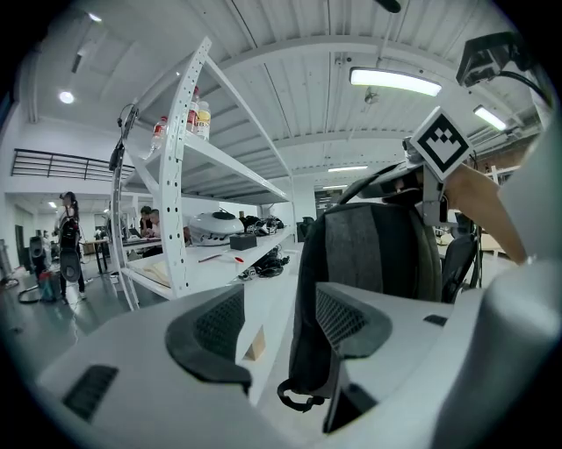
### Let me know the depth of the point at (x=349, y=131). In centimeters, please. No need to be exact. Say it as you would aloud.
Two hundred forty-two centimetres.

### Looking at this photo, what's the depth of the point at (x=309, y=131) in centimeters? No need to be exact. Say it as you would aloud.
Two hundred forty-eight centimetres.

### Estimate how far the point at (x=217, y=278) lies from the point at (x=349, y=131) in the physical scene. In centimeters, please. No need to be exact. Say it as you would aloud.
Three hundred forty-eight centimetres.

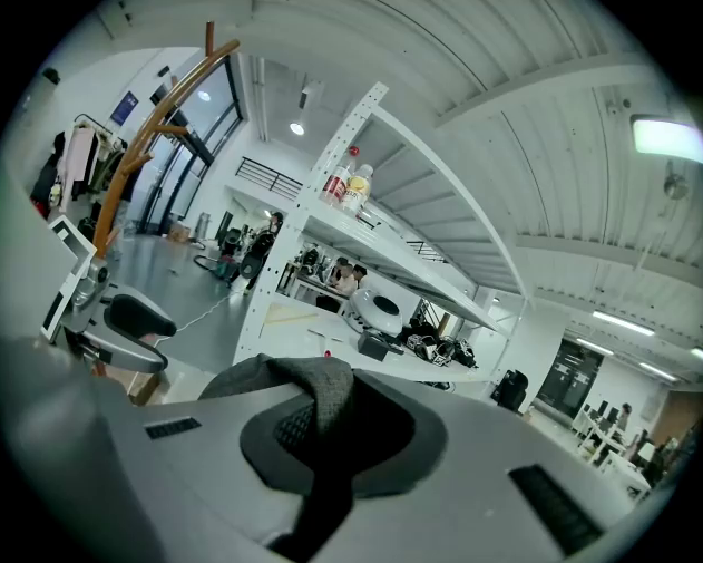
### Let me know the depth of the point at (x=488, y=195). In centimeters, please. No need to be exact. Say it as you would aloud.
One hundred fifty-five centimetres.

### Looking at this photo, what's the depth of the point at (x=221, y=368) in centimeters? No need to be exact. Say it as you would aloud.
One hundred six centimetres.

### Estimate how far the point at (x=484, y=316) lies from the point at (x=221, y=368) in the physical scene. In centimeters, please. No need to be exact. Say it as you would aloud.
One hundred ninety-four centimetres.

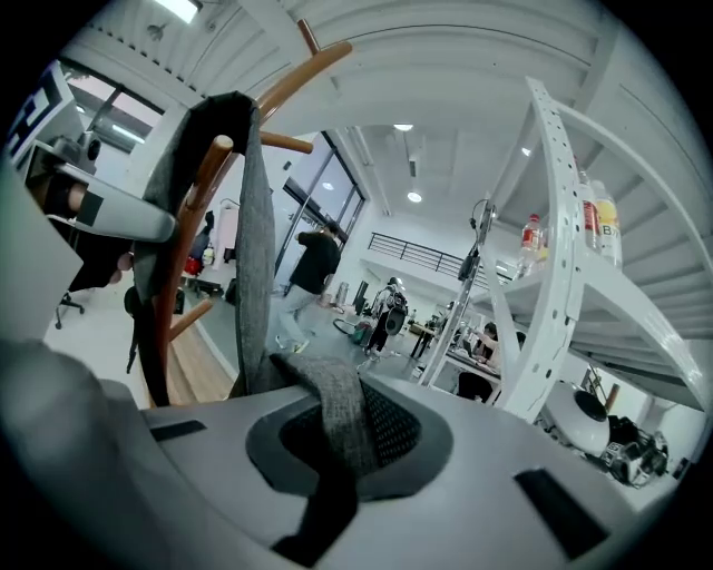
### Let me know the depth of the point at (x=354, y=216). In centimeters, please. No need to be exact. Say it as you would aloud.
Five hundred sixty-two centimetres.

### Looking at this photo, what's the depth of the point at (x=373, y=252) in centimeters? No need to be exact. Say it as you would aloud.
Six hundred twenty-one centimetres.

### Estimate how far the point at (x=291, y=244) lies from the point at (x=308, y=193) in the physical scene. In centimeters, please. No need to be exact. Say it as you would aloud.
One hundred thirty centimetres.

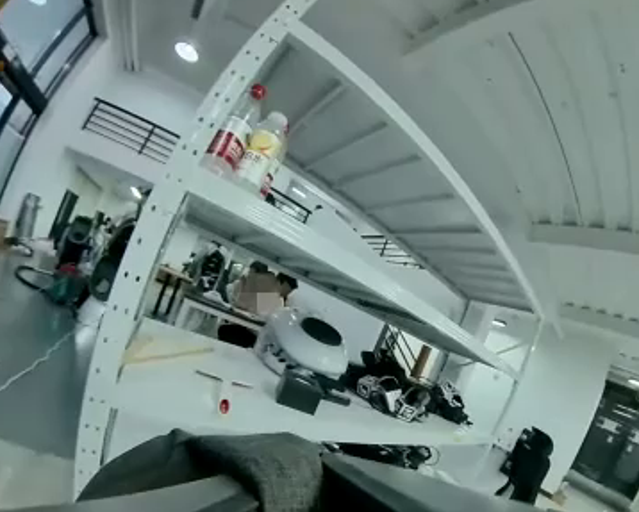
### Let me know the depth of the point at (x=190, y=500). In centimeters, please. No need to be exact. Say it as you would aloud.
Five centimetres.

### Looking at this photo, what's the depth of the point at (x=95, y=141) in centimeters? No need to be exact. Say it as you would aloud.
Four hundred fifty-three centimetres.

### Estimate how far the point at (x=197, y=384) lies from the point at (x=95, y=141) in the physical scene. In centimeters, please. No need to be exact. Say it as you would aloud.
Six hundred thirty-six centimetres.

